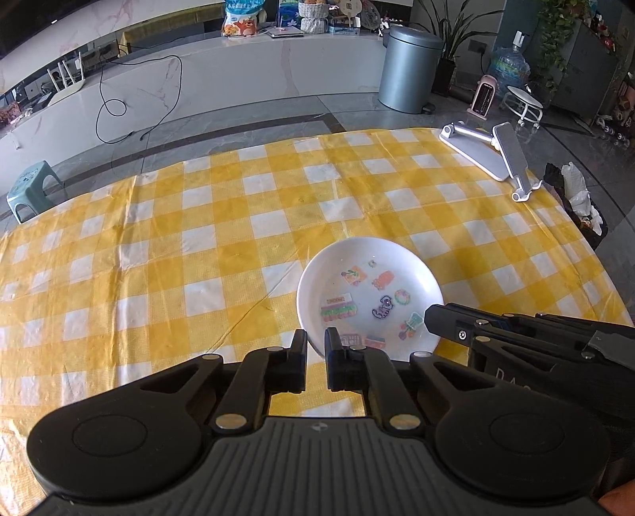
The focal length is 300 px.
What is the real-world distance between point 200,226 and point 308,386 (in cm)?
16.4

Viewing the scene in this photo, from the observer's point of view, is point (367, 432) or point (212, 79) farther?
point (212, 79)

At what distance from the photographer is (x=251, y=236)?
0.244m

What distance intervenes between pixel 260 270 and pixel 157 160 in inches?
39.03

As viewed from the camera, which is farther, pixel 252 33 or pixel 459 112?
pixel 459 112

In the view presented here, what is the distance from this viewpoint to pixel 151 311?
199mm

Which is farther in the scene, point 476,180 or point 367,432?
point 476,180

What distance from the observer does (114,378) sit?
166 mm

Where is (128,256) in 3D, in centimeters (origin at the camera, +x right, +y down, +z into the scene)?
(-16.9, -0.8, 22.4)

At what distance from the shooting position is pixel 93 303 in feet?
0.648

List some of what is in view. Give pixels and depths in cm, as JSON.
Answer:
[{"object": "yellow checked tablecloth", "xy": [198, 237], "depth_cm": 24.0}]

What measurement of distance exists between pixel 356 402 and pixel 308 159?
0.244m

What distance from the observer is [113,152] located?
982 millimetres

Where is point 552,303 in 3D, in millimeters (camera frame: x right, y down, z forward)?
(227, 38, 220)

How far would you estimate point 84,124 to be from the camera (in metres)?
0.888

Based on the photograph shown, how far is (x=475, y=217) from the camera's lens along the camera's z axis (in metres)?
0.274

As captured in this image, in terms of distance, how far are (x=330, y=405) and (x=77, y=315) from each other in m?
0.220

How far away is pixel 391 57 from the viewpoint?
1.050 metres
